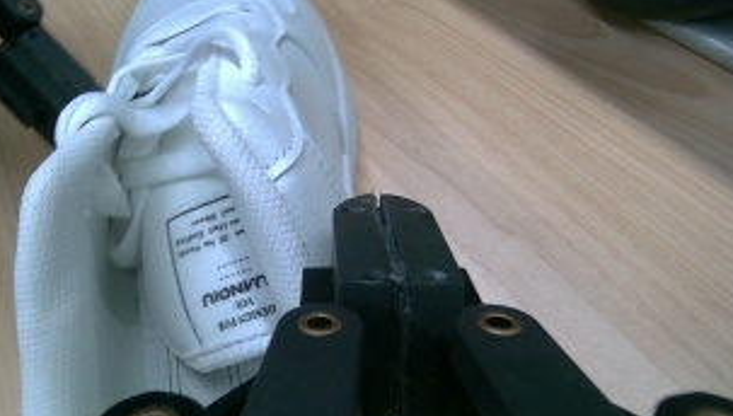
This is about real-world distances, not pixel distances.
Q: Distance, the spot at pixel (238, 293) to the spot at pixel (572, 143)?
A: about 5.4 in
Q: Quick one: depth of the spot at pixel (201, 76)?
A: about 5.9 in
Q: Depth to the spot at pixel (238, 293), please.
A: about 5.8 in
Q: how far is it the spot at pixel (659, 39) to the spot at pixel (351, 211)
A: about 7.2 in
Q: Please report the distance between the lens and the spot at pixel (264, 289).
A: about 5.7 in
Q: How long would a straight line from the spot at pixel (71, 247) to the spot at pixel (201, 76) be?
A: about 2.4 in
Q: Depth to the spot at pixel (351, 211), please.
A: about 4.4 in
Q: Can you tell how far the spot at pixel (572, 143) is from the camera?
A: about 8.1 in
